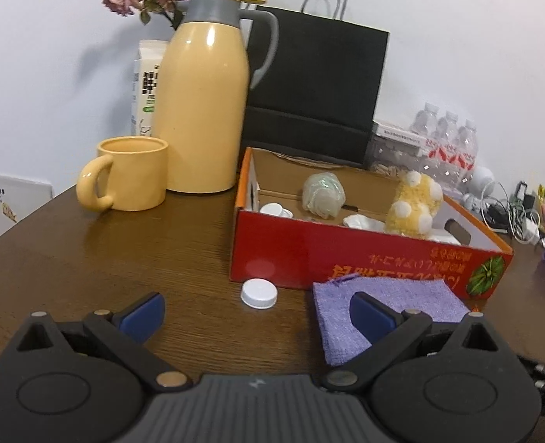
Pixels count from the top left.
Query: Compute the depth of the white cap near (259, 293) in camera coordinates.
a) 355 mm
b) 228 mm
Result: b)
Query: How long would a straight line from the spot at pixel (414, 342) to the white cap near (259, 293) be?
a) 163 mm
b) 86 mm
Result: a)
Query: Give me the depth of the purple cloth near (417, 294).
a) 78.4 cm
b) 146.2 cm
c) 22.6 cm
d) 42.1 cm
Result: c)
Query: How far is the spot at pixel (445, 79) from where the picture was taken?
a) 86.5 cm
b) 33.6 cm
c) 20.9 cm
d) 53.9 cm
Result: d)
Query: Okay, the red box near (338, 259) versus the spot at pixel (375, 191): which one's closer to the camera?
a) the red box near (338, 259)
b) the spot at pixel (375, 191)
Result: a)
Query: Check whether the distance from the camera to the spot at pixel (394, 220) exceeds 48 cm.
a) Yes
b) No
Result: b)
